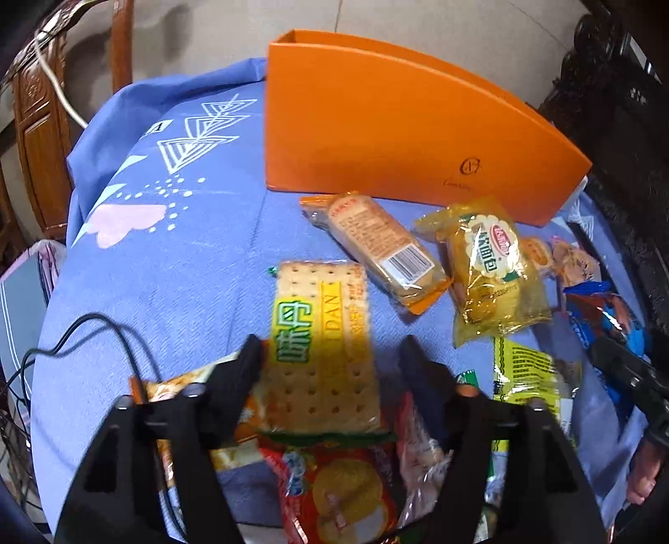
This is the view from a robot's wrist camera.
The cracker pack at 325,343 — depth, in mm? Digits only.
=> 113
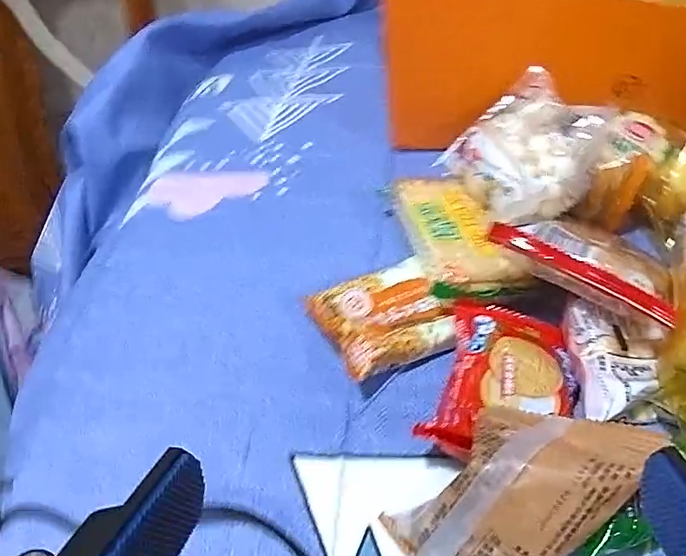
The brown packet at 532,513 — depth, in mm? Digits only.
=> 136
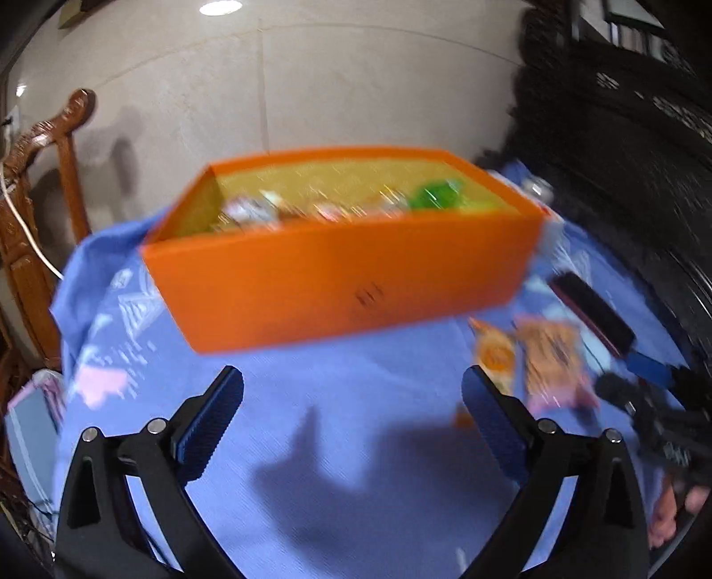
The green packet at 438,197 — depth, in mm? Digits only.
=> 246
